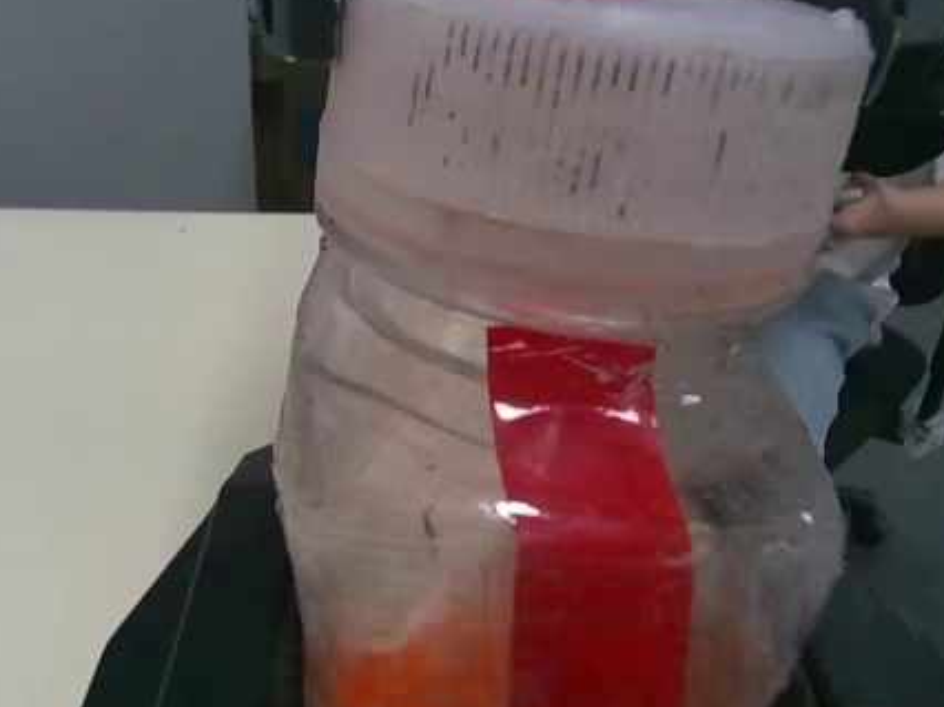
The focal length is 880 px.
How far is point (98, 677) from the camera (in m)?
0.061
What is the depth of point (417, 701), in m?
0.061
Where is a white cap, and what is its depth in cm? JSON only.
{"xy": [601, 162], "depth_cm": 5.5}
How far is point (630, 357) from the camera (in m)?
0.061
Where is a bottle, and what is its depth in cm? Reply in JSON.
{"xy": [563, 524], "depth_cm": 5.6}
